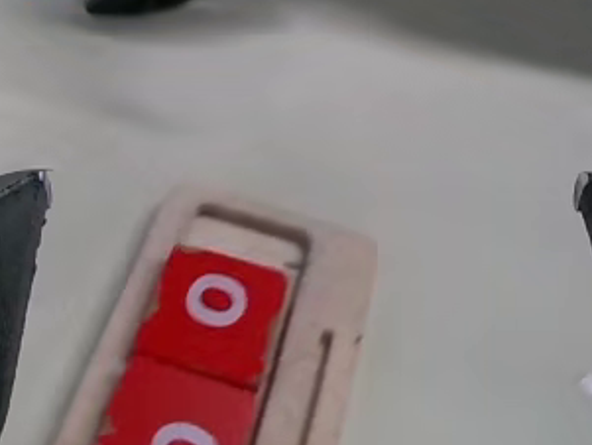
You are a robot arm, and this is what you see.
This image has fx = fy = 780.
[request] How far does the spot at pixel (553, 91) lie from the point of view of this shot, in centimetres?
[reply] ~25.4 cm
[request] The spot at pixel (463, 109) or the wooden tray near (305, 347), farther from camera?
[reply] the spot at pixel (463, 109)
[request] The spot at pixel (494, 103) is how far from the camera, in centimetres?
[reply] ~24.7 cm
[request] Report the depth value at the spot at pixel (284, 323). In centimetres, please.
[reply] ~19.5 cm
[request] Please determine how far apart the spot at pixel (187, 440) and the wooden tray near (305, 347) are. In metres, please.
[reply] ~0.036 m
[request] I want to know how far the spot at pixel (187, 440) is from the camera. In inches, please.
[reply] ~6.7 in
